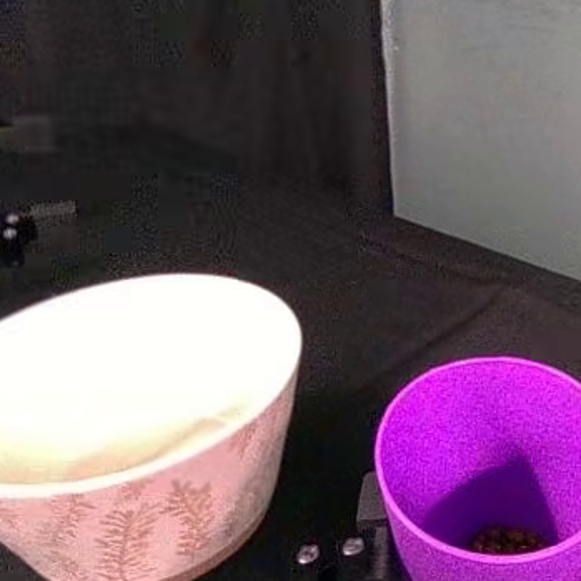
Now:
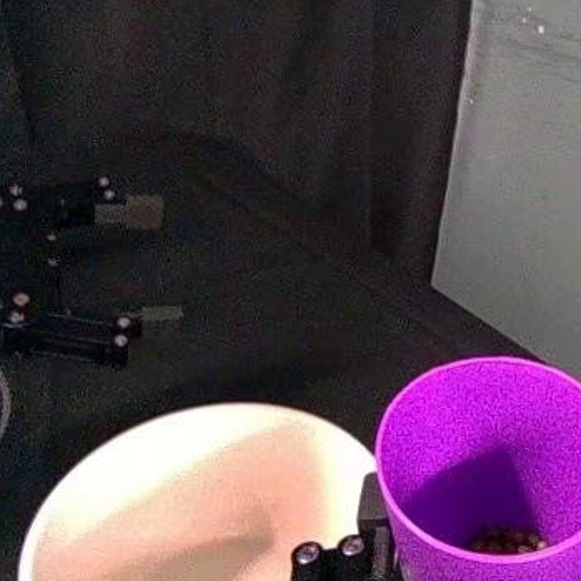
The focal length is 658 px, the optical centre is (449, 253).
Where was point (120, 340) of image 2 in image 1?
[9, 233]
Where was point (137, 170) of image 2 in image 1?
[67, 161]
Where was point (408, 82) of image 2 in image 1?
[328, 36]
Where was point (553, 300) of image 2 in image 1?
[513, 226]
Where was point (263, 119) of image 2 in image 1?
[192, 99]
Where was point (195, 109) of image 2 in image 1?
[121, 99]
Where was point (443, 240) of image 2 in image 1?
[398, 194]
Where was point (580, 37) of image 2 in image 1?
out of view
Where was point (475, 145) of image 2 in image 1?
[408, 90]
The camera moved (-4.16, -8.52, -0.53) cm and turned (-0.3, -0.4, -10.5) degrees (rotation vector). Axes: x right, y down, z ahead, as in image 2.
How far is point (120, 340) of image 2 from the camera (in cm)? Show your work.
In image 1: (9, 233)
Lens distortion: too large to triangulate
Depth ≈ 30.1 cm
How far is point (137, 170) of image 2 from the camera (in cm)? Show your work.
In image 1: (67, 161)
Lens distortion: small
Without the rotation = (67, 161) rotated by (0.3, 0.4, 10.5) degrees = (96, 90)
Disparity in y = 90 − 170 = -80 px
Pixels from centre = 90 − 253 = -163 px
Depth = (focal length × move down − pixels from centre × move ahead) / disparity = (658 × (-8.52) − (-163) × (-0.53)) / (-80) = (-5606.16 − 86.39) / (-80) = -5692.55 / (-80) = 71.2 cm
